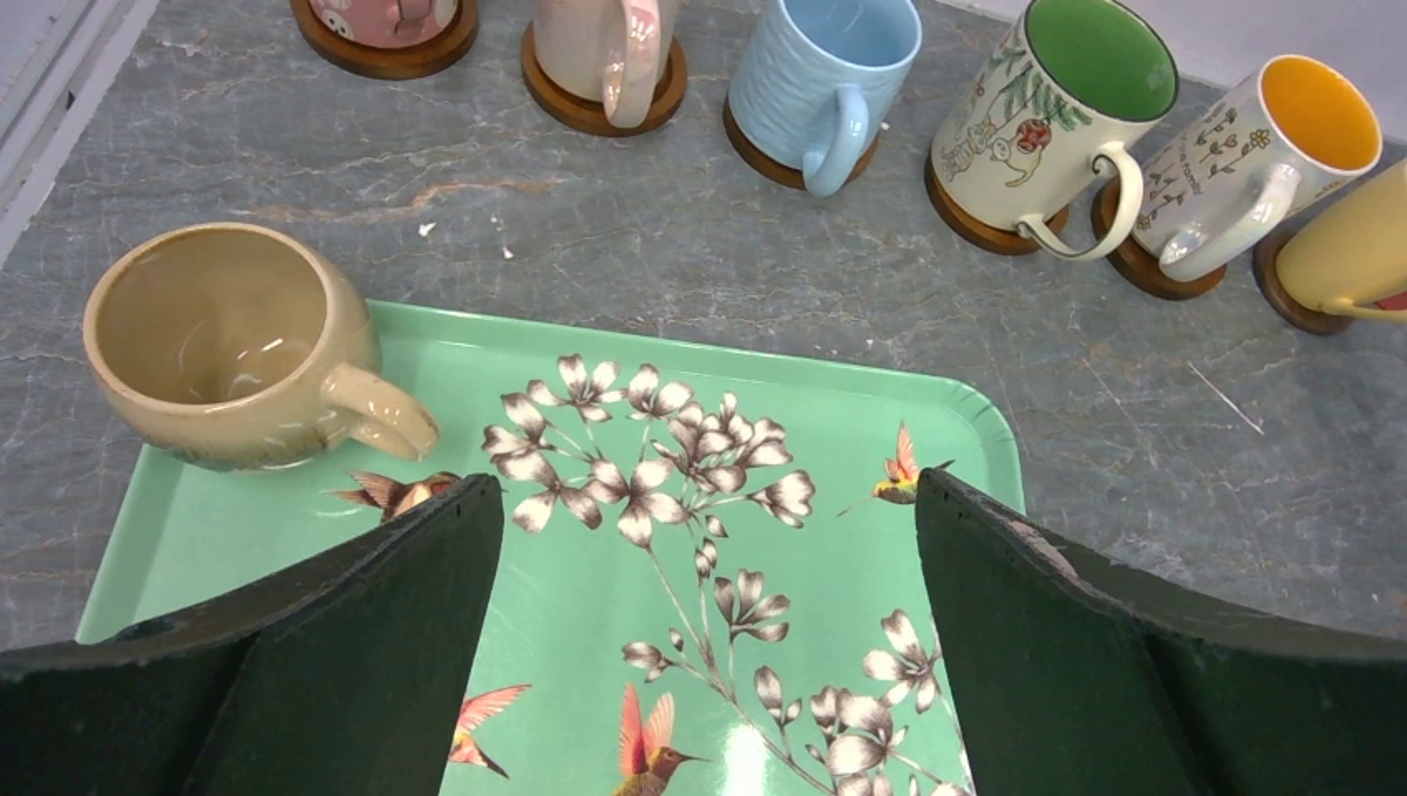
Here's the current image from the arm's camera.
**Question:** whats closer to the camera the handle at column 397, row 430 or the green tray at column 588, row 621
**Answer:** the handle

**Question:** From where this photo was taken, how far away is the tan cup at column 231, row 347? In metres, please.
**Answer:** 0.337m

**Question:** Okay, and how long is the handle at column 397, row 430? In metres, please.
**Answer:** 0.050m

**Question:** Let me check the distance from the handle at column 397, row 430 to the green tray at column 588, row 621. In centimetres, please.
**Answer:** 12.8cm

